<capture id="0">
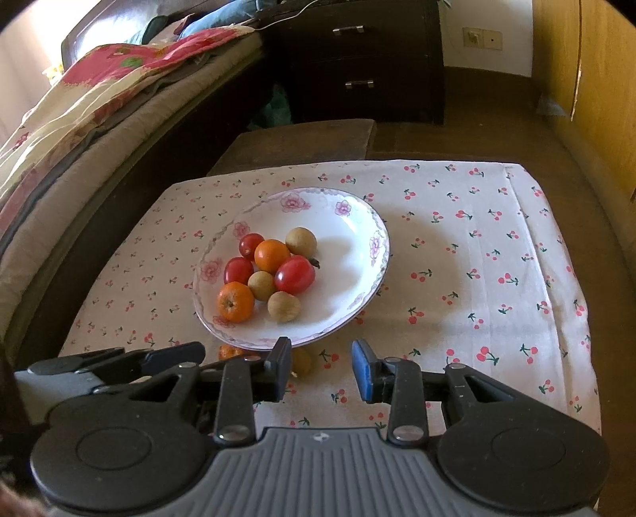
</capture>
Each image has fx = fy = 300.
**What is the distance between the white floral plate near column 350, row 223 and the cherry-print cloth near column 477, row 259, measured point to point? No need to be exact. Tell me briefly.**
Estimated: 128mm.

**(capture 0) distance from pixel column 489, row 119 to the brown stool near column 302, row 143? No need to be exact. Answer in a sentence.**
The distance is about 837mm.

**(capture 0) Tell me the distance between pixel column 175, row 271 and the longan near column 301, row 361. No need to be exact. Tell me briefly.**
Roughly 210mm.

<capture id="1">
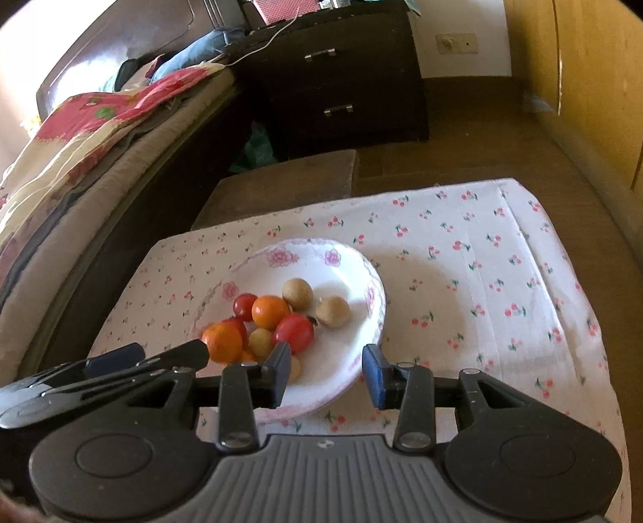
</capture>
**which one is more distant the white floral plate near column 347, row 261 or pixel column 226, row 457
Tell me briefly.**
the white floral plate near column 347, row 261

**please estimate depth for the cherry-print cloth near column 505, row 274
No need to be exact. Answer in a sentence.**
It's 239mm away.

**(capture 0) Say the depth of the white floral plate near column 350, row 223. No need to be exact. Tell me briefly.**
Estimated at 289mm.

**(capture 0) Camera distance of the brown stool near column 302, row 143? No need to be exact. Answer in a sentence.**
I'd say 457mm.

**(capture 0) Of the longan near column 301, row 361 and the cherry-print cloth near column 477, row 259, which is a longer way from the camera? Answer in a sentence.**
That's the cherry-print cloth.

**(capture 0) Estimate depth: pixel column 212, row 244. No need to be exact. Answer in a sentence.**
It's roughly 295mm from the lens.

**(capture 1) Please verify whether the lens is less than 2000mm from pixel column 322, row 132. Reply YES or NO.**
YES

